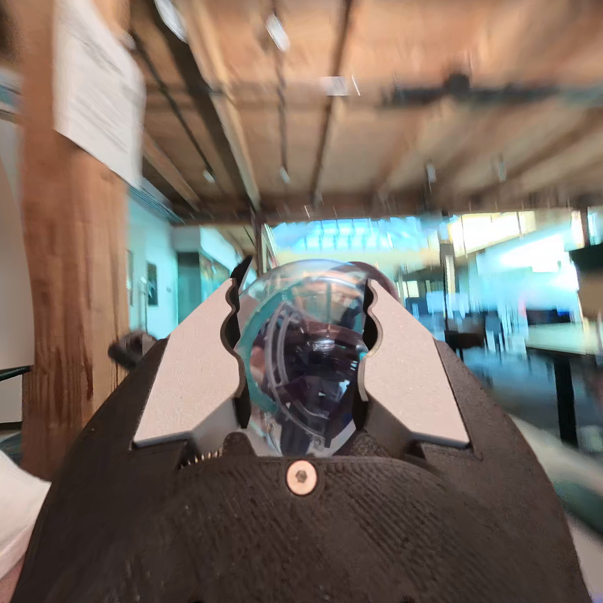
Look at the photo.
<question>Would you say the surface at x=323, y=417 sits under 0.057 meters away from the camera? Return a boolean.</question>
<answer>false</answer>
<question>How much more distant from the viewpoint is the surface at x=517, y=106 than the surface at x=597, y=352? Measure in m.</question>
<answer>1.89</answer>
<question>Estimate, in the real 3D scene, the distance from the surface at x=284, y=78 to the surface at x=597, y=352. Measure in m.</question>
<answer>3.43</answer>
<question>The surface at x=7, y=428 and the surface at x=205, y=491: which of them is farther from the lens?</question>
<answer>surface at x=7, y=428</answer>
